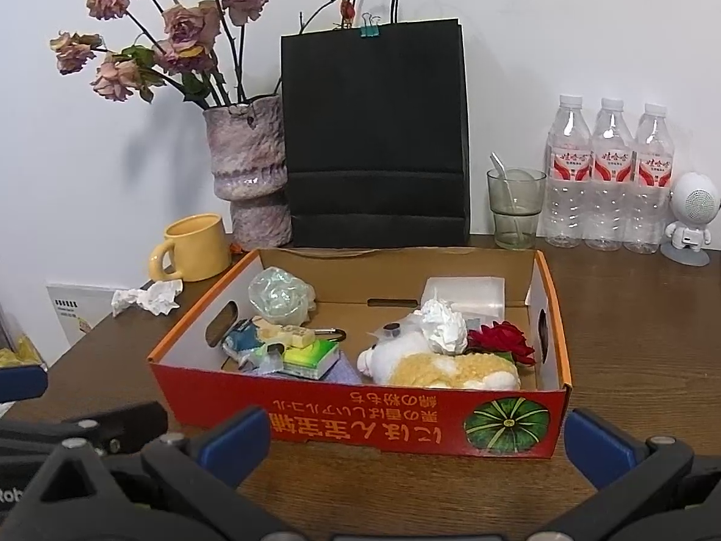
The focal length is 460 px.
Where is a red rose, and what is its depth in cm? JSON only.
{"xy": [497, 338], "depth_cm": 37.6}
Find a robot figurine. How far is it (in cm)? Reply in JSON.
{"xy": [697, 203], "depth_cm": 55.4}
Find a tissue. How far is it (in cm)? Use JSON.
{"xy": [158, 297], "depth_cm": 54.9}
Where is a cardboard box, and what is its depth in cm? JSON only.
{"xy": [368, 289], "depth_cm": 51.9}
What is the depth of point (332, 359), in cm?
41.2
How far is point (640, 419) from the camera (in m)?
0.344
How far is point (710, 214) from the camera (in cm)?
55.7
